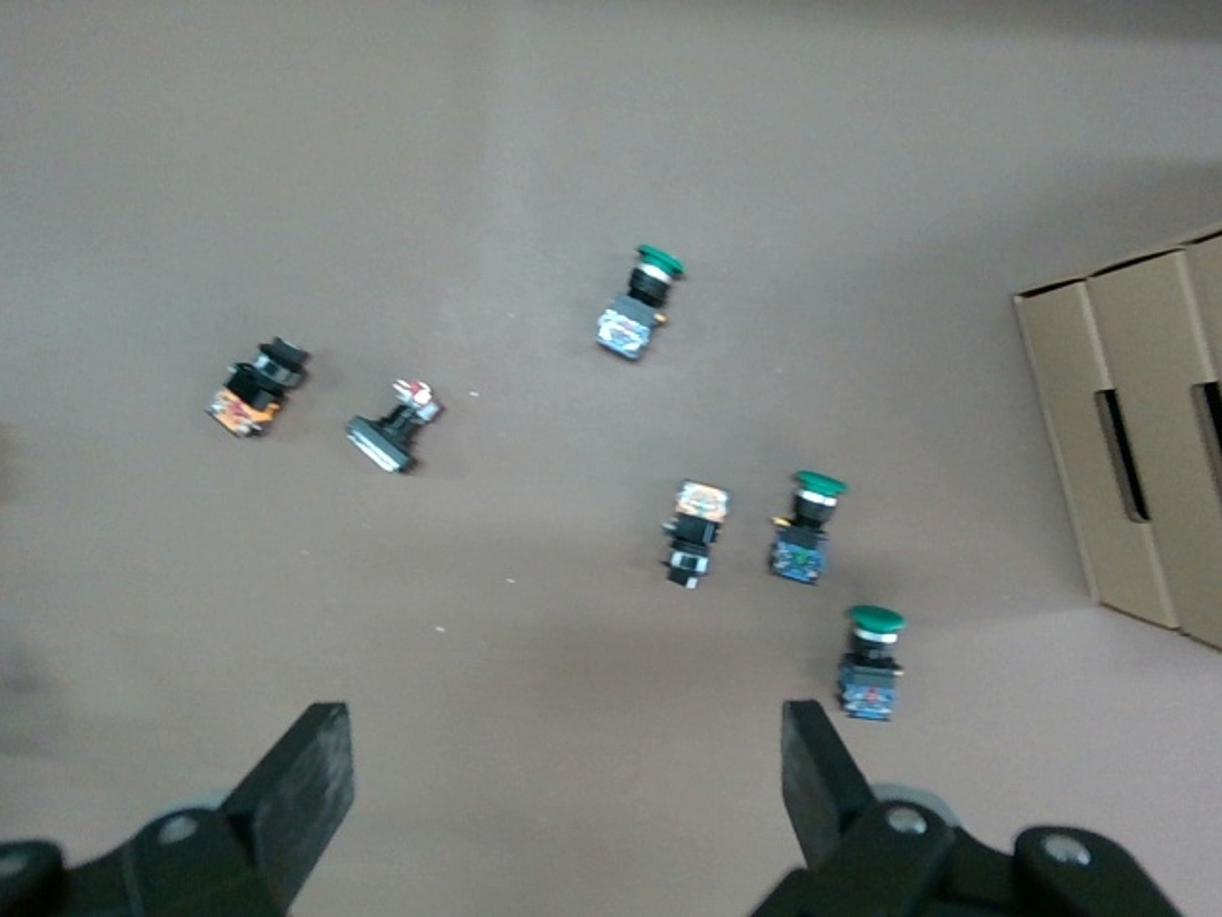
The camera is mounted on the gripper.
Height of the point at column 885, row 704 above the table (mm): 25
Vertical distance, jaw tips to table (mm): 398
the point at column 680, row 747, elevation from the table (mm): 0
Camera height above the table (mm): 558
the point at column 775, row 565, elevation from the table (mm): 19
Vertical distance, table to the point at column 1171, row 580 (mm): 90
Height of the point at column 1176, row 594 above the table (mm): 91
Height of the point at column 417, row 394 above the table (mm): 18
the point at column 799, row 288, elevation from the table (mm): 0
